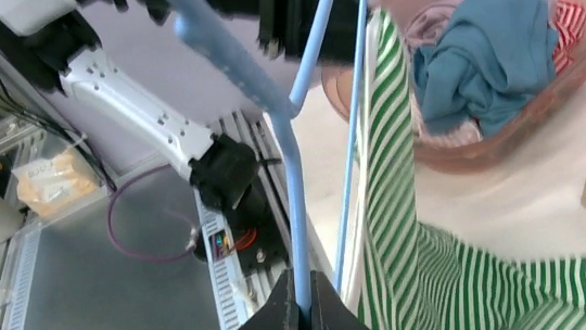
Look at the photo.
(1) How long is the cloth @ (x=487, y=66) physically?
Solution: Around 209 millimeters
